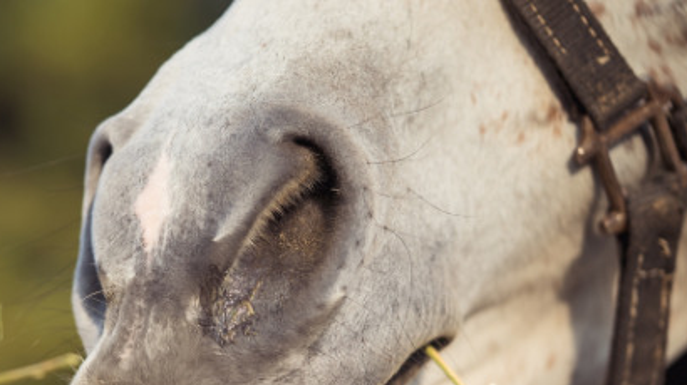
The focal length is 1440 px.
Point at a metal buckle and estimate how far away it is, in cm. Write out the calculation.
Location: (619, 133)
Edges: (600, 226), (672, 87)
Span in the image = √((672 − 600)² + (226 − 87)²) = 157 px
True span ≈ 5.2 cm
Distance = focal length × true span ÷ span in the image = 1440 × 5.2 ÷ 157 = 47.7 cm
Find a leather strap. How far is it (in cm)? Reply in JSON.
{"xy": [632, 345], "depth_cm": 49.9}
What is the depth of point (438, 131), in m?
0.448
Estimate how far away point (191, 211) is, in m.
0.396
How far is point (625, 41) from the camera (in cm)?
47.8
